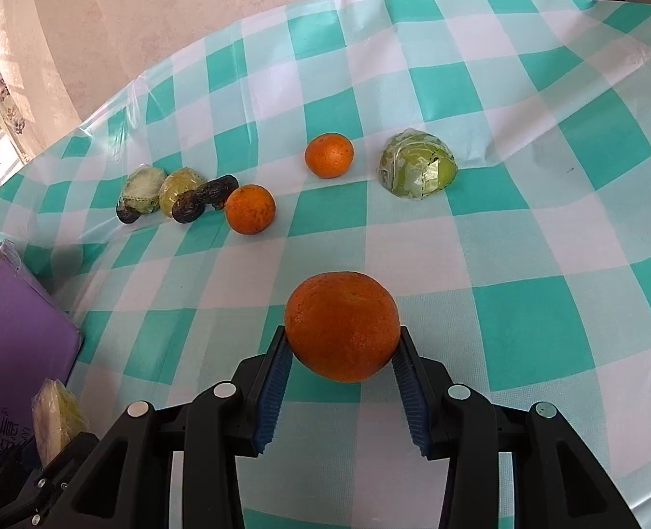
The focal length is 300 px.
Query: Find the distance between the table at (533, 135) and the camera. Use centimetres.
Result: That's 16.6 centimetres.
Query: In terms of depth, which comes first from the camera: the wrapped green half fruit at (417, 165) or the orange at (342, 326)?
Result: The orange is nearer the lens.
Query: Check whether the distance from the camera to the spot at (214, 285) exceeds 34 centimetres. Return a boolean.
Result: False
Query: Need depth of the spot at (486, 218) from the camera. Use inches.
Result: Somewhere near 6.6 inches.
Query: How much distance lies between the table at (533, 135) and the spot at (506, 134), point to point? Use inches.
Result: The distance is about 1.1 inches.
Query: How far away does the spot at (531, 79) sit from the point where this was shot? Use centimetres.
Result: It's roughly 17.9 centimetres from the lens.
